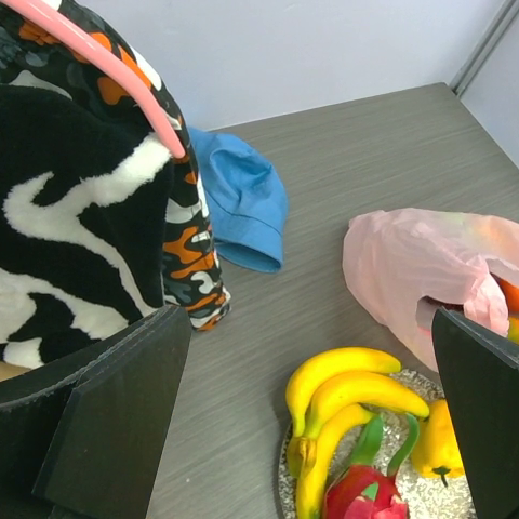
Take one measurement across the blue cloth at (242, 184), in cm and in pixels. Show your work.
True size ≈ 21.4 cm
Opposite edges: (231, 136), (263, 271)
Size in the image = √((263 − 231)² + (271 − 136)²) = 139 px
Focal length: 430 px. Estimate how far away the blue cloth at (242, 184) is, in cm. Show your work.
Depth = focal length × true size ÷ size in the image = 430 × 21.4 ÷ 139 = 66.2 cm
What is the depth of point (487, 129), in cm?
99.7
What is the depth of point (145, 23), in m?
0.52
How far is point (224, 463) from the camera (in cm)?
49.6
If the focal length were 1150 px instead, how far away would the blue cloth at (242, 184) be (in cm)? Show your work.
Depth = focal length × true size ÷ size in the image = 1150 × 21.4 ÷ 139 = 177.1 cm
